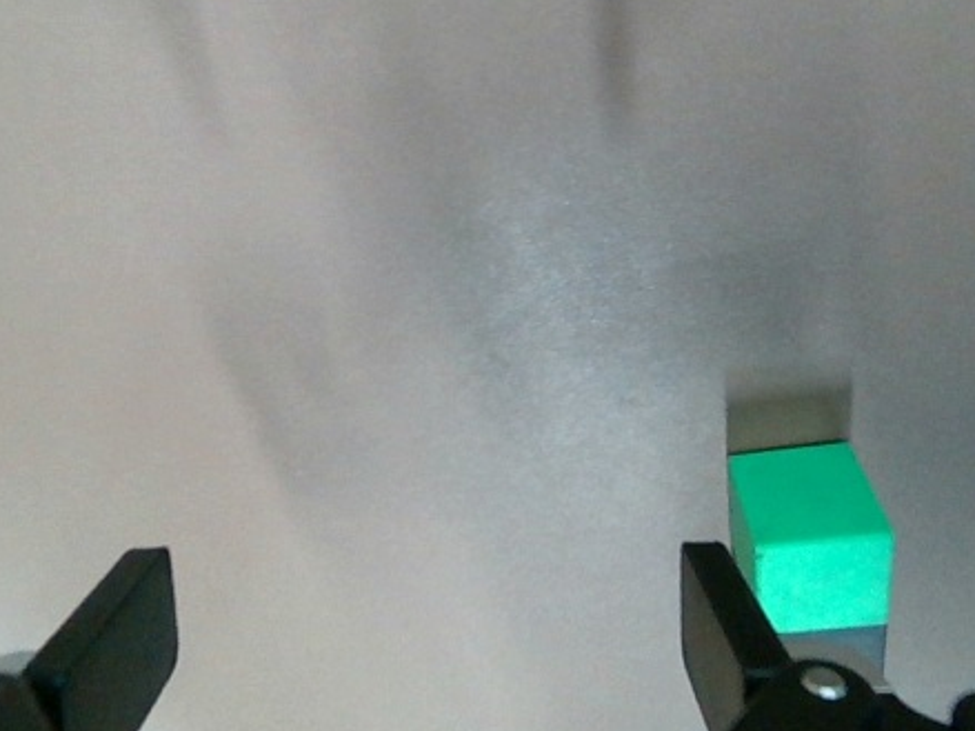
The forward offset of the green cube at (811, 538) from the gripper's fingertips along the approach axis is 1.7 in.
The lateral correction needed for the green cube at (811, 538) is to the right.
